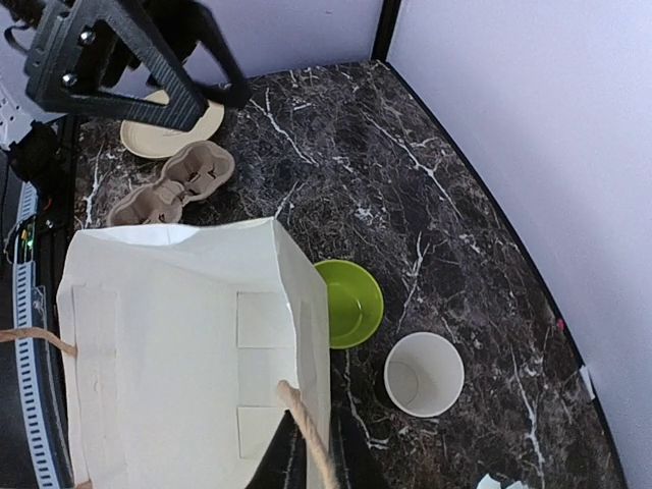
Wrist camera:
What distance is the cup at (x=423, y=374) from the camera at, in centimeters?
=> About 35.3 centimeters.
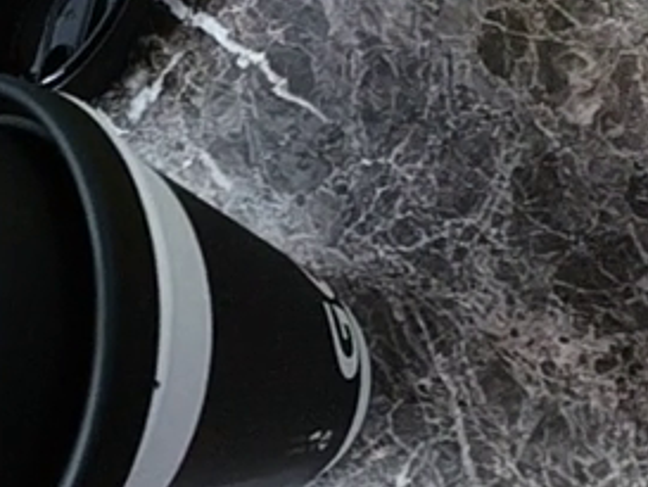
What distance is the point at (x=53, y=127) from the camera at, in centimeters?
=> About 11.1 centimeters.
